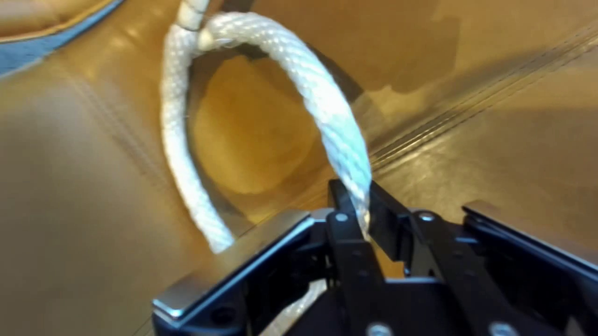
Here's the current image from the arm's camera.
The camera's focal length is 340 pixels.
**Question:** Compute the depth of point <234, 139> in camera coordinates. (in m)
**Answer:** 0.285

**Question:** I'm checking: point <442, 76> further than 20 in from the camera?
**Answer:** no

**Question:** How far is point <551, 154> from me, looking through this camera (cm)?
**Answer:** 23.6

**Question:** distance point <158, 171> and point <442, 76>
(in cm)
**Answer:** 23.1

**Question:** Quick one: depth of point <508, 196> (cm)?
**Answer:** 24.9

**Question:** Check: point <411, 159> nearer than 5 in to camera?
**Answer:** no

